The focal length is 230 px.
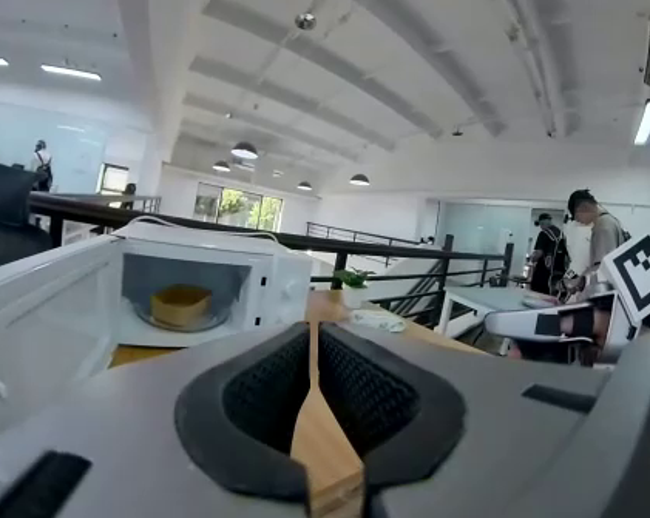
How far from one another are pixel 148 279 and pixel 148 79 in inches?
86.61

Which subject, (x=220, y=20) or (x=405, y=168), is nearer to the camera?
(x=220, y=20)

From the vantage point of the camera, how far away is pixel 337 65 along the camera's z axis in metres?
2.97

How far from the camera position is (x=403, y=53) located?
8.075ft

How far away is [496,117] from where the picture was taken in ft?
11.08

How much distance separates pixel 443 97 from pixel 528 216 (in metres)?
3.38

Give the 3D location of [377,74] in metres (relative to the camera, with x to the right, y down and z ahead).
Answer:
(0.940, -3.060, 3.120)

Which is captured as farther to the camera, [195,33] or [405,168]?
[405,168]

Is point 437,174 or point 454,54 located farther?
point 437,174

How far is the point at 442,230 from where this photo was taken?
19.819 ft

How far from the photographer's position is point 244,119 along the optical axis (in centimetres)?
472.4

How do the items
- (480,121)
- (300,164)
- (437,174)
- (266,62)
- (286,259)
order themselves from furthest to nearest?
(300,164)
(437,174)
(480,121)
(266,62)
(286,259)

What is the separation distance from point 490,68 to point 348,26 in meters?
2.17

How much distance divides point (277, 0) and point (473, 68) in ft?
9.63

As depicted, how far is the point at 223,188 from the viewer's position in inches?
210.83

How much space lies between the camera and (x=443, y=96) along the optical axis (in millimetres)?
3340

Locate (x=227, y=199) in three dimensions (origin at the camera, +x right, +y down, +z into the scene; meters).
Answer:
(-2.443, -1.430, 5.416)

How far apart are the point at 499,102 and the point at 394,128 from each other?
2.56m

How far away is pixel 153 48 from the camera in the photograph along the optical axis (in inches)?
41.16

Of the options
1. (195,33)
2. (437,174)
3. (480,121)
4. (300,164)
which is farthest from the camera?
(300,164)

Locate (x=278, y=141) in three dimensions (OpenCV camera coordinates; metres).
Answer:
(-1.261, -3.180, 5.701)

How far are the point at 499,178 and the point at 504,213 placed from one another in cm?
104.0

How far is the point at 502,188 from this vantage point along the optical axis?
4.19 meters
